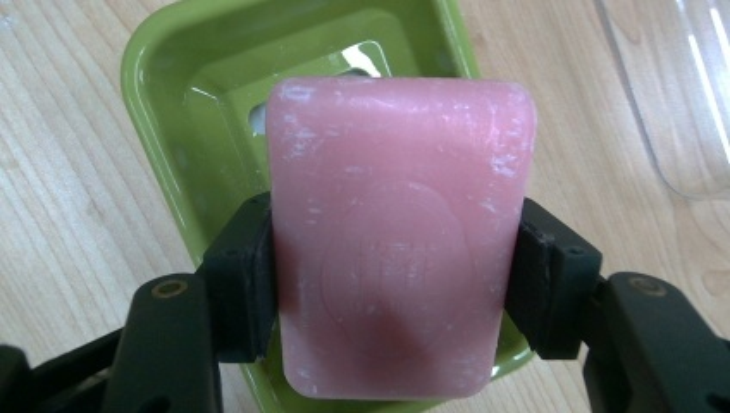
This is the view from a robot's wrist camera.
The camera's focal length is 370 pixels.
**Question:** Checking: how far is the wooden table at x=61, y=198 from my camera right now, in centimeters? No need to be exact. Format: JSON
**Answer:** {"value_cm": 13}

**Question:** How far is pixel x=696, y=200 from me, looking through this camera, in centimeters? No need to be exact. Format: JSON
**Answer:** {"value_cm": 15}

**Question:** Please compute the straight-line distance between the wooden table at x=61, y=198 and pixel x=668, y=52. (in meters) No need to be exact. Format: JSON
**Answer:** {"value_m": 0.24}

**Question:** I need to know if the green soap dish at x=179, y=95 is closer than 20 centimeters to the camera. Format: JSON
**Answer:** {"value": true}

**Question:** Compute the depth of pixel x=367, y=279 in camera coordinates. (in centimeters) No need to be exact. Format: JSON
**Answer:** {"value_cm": 7}

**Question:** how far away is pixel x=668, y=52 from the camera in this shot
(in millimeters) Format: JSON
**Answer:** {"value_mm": 149}

